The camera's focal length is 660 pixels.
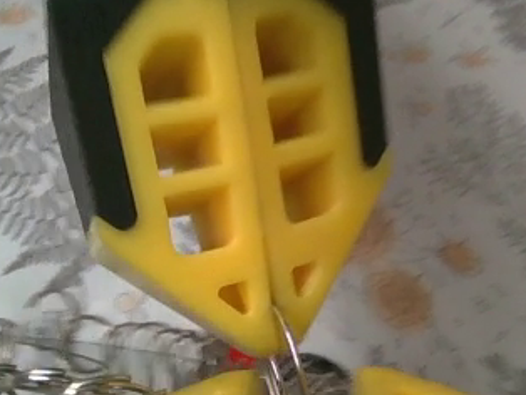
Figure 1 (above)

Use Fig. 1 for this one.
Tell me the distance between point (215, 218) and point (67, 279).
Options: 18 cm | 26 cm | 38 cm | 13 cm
18 cm
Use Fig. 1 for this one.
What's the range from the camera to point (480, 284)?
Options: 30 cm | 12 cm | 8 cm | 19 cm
30 cm
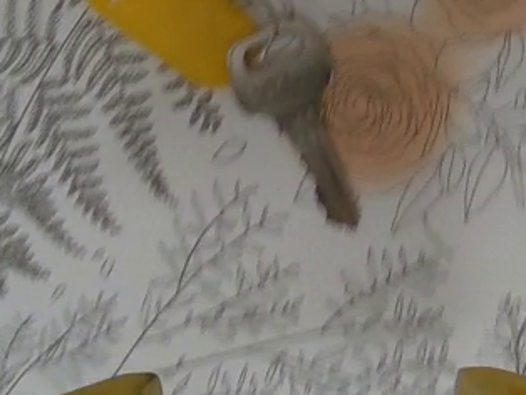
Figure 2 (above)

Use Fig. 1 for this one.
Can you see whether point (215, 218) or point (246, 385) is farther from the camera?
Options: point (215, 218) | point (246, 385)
point (215, 218)
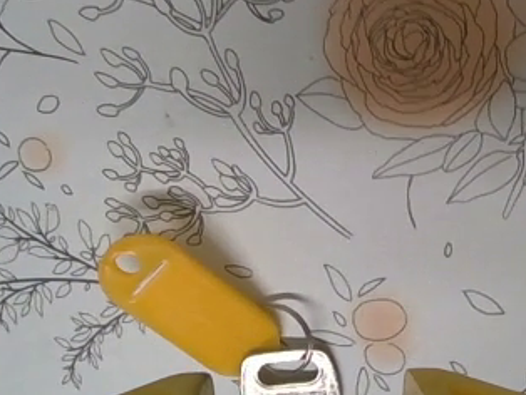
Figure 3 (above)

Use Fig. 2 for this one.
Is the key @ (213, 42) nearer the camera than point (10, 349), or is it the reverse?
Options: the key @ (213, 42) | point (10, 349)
the key @ (213, 42)
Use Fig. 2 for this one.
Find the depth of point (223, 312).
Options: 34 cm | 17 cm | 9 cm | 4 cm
17 cm
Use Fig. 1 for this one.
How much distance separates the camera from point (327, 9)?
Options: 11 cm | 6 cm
11 cm
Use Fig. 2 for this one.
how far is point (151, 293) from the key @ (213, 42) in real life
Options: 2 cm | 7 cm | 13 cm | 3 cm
7 cm
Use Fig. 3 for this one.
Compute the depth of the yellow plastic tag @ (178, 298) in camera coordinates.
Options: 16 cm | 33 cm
16 cm
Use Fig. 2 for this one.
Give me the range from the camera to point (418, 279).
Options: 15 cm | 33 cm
15 cm
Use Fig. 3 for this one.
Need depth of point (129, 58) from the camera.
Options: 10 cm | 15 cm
15 cm
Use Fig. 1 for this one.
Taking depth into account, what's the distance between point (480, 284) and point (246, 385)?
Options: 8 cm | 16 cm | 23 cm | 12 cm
23 cm
